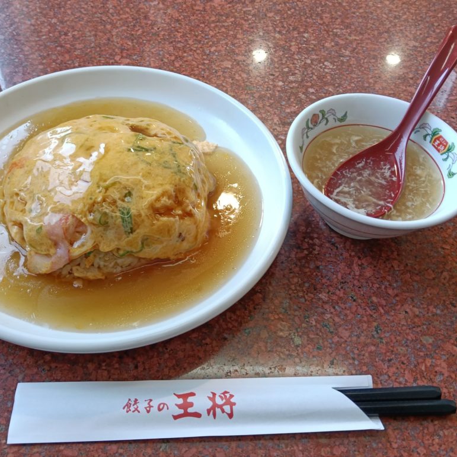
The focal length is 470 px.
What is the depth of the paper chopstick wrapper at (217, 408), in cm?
24.7
